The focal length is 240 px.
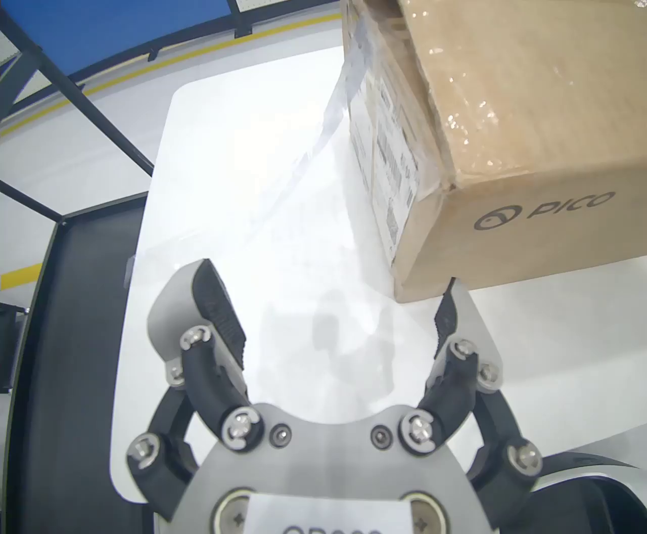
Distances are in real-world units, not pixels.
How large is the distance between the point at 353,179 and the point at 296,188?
0.227ft

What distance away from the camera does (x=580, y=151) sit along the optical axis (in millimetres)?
78

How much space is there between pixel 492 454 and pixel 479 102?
0.12 m

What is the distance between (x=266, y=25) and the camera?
1662 millimetres

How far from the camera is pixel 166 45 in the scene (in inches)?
64.28

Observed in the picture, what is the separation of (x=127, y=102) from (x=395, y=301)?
7.143ft

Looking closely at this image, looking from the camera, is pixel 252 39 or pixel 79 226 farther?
pixel 252 39

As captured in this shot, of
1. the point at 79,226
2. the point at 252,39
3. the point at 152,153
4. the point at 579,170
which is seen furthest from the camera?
the point at 252,39

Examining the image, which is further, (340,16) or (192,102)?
(340,16)

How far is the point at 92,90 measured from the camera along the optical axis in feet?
5.25

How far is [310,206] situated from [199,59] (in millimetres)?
2067

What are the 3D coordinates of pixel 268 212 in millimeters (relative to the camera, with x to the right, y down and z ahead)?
(-73, -65, 287)

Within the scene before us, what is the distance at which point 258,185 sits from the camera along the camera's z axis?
0.30 metres

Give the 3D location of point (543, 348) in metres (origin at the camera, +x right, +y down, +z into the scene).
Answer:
(0.177, 0.068, 0.190)

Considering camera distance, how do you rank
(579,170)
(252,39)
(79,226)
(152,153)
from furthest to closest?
(252,39) → (152,153) → (79,226) → (579,170)

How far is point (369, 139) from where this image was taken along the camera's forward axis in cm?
20.0

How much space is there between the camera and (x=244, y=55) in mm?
1526

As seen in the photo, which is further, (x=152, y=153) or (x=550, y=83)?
(x=152, y=153)

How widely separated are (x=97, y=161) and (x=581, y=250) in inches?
77.19

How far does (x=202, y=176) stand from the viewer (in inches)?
12.60

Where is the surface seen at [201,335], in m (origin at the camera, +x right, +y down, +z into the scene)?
(-0.044, 0.024, 0.082)

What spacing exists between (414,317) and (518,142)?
163mm

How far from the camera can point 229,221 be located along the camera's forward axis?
0.941 ft
